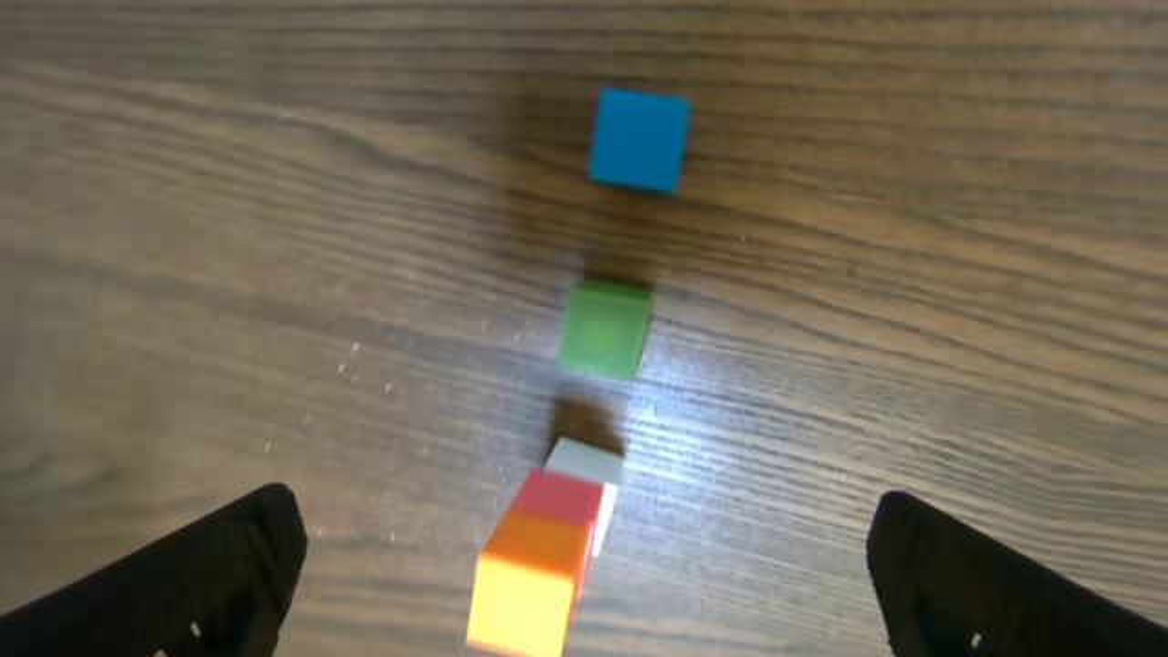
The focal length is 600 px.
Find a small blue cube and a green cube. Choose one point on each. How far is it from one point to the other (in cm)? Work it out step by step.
Small blue cube: pixel (643, 119), depth ≈ 17.5 cm
Green cube: pixel (610, 309), depth ≈ 18.7 cm
Gap across the image ≈ 5.6 cm
Depth gap = 18.7 - 17.5 = 1.2 cm
Total distance = √(gap across the image² + depth gap²) = √(5.6² + 1.2²) = 5.7 cm
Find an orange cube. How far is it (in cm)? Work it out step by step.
Position in the image: (533, 557)
Edges: (477, 575), (575, 596)
Apparent size = √((575 - 477)² + (596 - 575)²) = 100 px
Real size ≈ 2.7 cm
Distance = focal length · real size / apparent size = 600 · 2.7 / 100 = 16.2 cm
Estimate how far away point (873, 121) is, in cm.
19.3
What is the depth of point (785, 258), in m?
0.201
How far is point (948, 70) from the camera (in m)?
0.187
